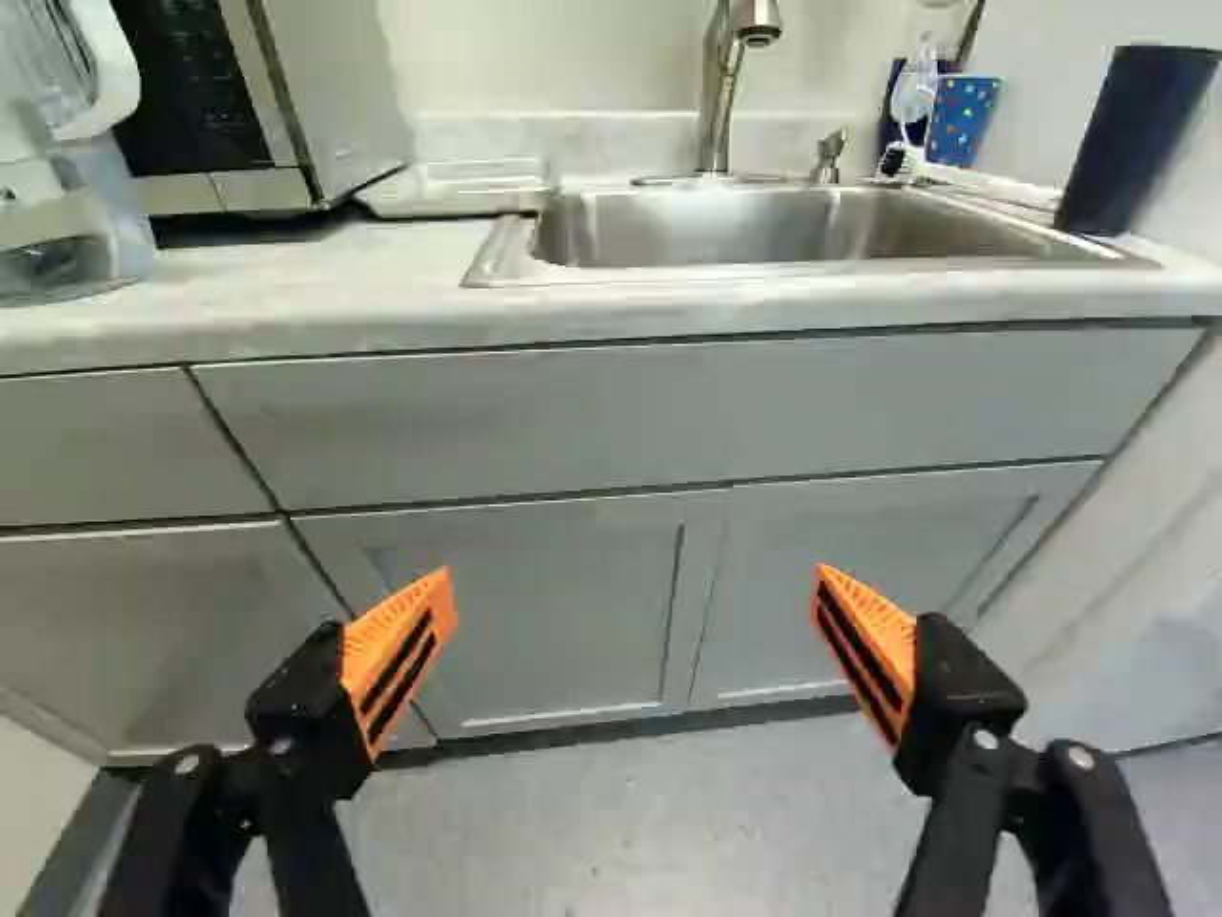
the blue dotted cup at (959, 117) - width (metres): 0.082
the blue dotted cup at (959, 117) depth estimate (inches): 26.0
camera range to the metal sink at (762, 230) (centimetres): 75.0
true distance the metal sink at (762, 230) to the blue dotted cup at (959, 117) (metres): 0.312
